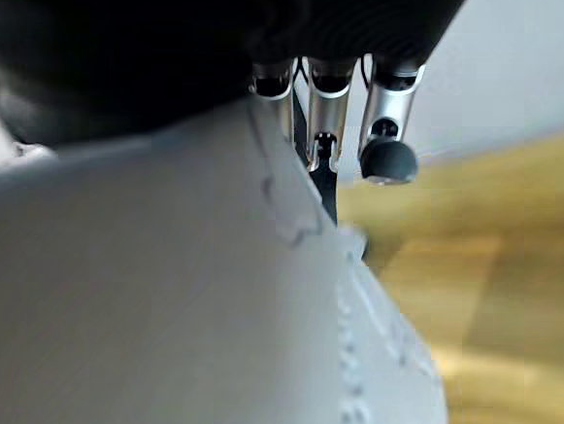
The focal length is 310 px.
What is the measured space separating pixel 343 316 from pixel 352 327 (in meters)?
0.02

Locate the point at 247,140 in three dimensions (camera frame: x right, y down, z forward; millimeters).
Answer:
(-6, -13, 56)

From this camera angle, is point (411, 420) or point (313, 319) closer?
point (313, 319)

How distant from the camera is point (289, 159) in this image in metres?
0.06

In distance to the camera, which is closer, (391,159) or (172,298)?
(172,298)

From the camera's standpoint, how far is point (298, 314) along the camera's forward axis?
5.3cm

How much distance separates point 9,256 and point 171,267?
2.3 centimetres

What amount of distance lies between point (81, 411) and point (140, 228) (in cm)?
2.5

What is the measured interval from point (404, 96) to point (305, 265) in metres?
0.09

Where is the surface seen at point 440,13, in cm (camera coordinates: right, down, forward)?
(2.5, -3.2, 5.1)

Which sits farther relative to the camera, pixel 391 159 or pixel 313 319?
pixel 391 159

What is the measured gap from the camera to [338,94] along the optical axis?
11.0cm

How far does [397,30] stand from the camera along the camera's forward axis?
0.175 feet

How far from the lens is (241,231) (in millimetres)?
52

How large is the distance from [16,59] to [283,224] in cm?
4.7

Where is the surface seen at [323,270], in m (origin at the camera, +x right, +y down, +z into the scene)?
(0.008, 0.012, 0.060)

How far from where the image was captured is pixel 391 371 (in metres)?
0.10

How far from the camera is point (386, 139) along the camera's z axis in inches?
4.88

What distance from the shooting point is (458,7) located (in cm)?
5.3

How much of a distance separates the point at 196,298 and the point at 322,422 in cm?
4.5

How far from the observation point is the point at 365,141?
12.8 centimetres
